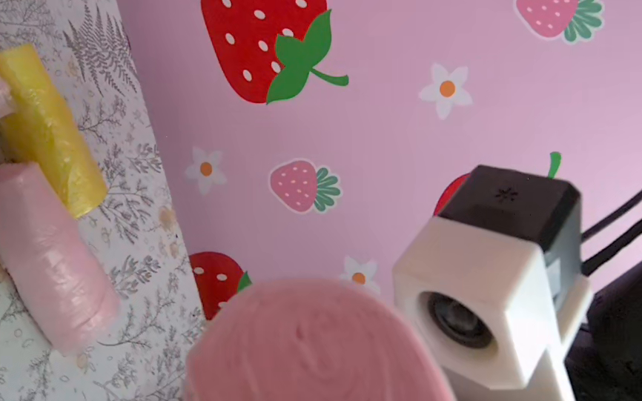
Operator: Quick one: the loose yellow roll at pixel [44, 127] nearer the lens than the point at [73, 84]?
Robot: Yes.
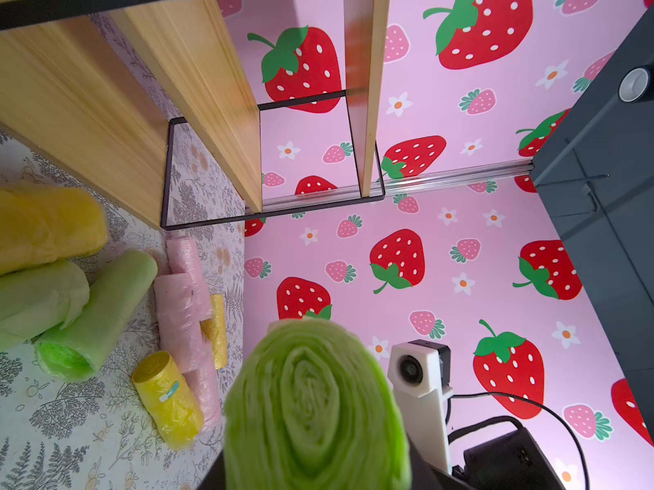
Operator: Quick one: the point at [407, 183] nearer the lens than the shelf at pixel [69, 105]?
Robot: No.
